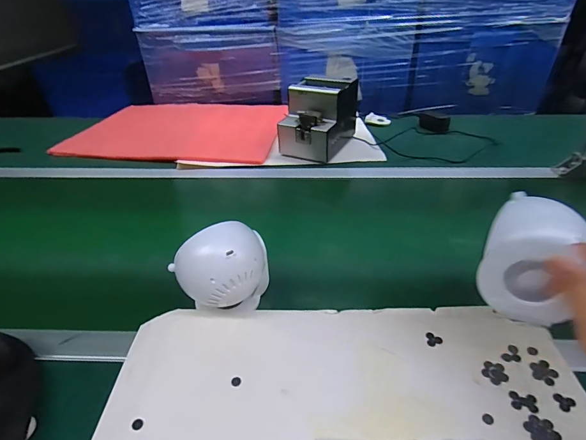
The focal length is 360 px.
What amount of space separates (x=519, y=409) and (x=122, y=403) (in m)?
0.405

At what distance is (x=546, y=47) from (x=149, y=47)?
1170 millimetres

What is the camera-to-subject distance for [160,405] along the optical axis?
1.224ft

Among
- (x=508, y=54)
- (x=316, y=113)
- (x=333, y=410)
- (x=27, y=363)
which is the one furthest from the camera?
(x=508, y=54)

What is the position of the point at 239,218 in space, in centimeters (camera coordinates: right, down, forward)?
(-18.9, -0.4, 127.6)

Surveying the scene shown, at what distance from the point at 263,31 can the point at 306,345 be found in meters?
0.958

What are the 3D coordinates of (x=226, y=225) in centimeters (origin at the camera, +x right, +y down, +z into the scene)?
(-7.7, 0.7, 41.7)

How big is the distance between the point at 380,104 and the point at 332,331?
92.4cm

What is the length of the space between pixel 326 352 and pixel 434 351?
0.413 ft

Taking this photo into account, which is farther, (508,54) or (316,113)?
(508,54)

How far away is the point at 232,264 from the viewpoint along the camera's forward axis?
410 mm

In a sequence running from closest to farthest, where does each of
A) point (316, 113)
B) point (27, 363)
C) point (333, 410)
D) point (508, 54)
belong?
point (333, 410), point (27, 363), point (316, 113), point (508, 54)

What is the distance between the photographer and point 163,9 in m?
1.042

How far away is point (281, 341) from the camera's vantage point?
1.391 feet

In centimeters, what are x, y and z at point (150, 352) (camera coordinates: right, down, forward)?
(-16.3, 15.2, 41.2)

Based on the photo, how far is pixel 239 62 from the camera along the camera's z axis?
111.3cm

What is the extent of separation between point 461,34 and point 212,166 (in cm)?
81.8

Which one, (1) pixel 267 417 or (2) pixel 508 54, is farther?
(2) pixel 508 54

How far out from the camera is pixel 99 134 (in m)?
1.008

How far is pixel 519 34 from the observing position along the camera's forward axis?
104.4 centimetres

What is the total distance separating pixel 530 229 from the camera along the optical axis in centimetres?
35.1

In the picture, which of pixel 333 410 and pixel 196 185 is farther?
pixel 196 185

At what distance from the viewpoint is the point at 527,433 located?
0.345 m
